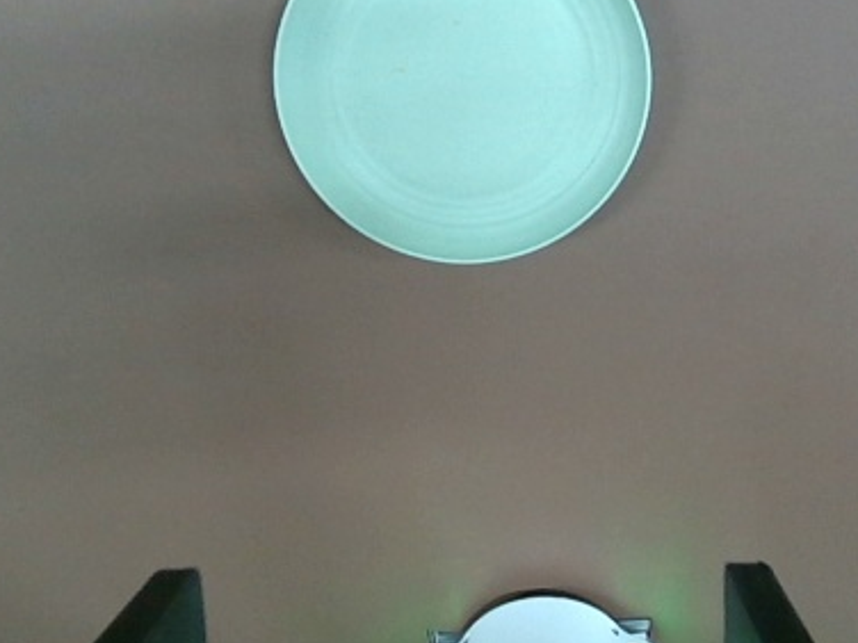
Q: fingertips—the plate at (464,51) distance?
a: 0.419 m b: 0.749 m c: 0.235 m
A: a
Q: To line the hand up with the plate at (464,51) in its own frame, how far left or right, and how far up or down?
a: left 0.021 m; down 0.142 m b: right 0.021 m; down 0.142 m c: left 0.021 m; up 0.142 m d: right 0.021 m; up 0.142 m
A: c
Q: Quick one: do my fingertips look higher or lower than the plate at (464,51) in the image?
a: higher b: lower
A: b
